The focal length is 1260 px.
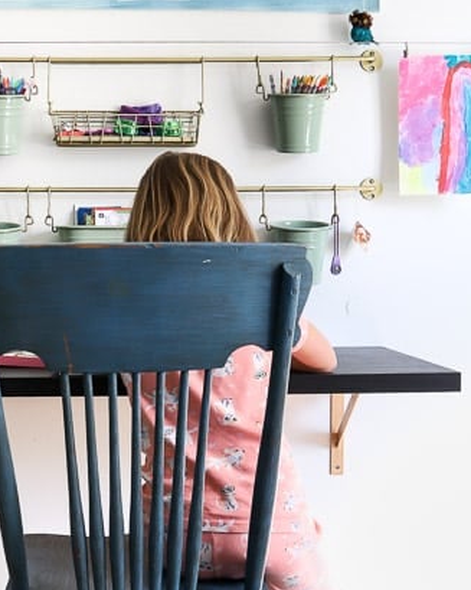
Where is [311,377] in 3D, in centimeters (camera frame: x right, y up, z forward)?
(13, -14, 209)

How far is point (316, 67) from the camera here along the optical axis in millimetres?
2600

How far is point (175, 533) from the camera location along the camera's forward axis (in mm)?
1567

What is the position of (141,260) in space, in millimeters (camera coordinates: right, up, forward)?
(-110, 41, 1483)

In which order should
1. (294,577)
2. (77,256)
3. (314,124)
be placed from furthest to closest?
1. (314,124)
2. (294,577)
3. (77,256)

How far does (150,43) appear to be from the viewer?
255 centimetres

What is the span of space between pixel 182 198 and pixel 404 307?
889 mm

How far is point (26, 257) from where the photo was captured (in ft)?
4.86

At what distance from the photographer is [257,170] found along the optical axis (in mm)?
2586

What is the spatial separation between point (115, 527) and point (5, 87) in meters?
1.16

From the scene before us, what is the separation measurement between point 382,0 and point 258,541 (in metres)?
1.37

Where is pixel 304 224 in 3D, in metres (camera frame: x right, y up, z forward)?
(0.14, 0.14, 2.56)

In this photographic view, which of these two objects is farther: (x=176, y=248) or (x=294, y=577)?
(x=294, y=577)

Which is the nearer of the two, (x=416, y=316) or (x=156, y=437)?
(x=156, y=437)

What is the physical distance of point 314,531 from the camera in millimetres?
1938

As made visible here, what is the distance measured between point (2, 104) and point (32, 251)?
103 centimetres

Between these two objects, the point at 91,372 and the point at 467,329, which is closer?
the point at 91,372

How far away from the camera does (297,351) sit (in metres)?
2.01

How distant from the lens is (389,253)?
2.63 metres

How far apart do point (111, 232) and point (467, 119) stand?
75 cm

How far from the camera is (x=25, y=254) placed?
58.3 inches

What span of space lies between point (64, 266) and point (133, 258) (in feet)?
0.27

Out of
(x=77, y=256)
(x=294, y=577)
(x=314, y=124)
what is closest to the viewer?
(x=77, y=256)
